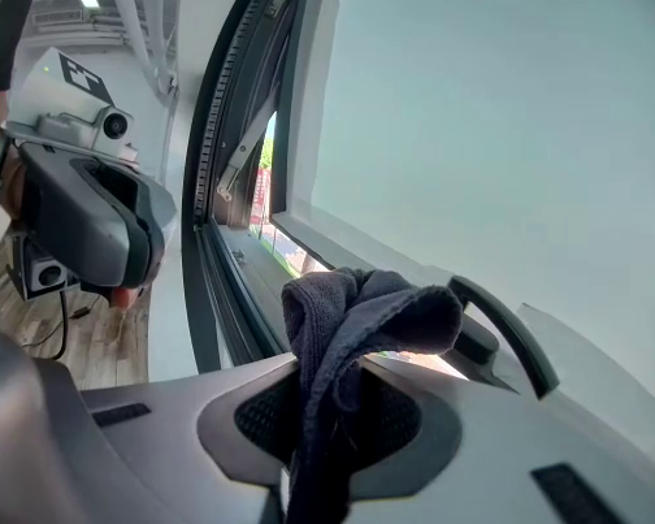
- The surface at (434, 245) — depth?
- About 19.9 cm
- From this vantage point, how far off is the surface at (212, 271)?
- About 22.6 cm
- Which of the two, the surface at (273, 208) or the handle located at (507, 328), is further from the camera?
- The surface at (273, 208)
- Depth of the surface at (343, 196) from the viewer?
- About 30.0 cm
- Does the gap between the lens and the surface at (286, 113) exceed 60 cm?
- No
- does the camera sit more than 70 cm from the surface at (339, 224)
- No
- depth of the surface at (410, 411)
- About 6.0 cm
